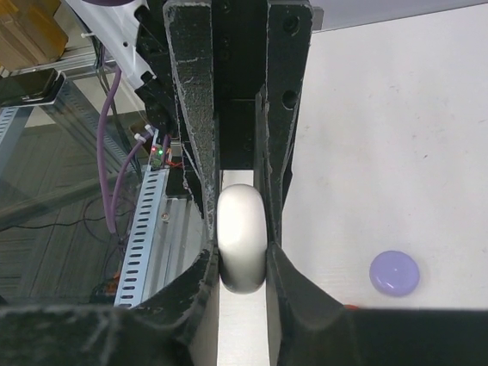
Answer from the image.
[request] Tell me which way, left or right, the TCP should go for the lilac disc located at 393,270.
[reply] right
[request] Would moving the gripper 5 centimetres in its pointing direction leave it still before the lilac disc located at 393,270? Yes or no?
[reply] Yes
